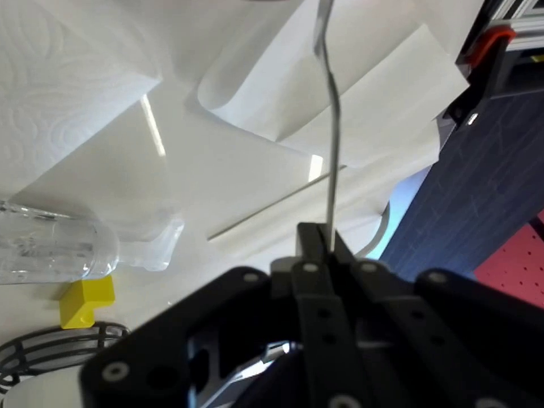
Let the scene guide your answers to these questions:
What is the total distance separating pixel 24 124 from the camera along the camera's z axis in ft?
0.641

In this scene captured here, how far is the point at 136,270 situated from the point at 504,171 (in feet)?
9.045

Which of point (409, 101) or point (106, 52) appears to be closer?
point (106, 52)

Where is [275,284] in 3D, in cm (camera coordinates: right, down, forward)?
(0.1, 2.5, 12.7)

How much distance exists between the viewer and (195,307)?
0.343ft

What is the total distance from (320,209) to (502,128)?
2.154 metres

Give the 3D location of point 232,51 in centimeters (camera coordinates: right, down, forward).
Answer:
(-2.2, -8.4, 22.8)

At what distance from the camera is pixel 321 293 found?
0.364 feet

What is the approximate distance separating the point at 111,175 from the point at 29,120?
86 millimetres

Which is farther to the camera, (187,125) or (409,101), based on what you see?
(409,101)

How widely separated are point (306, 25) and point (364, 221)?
0.992 ft

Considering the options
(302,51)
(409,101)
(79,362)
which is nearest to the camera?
(302,51)

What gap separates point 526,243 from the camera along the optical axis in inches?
136.10

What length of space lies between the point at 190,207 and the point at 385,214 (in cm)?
25.2

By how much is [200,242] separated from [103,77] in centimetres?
23.6

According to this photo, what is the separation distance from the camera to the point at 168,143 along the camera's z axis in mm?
270

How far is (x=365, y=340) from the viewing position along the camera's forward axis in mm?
113

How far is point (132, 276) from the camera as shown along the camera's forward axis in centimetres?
40.6

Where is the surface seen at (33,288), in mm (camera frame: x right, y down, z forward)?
(-215, 76, 359)

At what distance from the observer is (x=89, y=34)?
0.539 feet

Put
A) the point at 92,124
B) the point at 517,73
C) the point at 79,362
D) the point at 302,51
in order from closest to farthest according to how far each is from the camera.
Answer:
1. the point at 92,124
2. the point at 302,51
3. the point at 79,362
4. the point at 517,73

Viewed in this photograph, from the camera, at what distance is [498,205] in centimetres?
310.2

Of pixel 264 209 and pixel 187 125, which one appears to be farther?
pixel 264 209
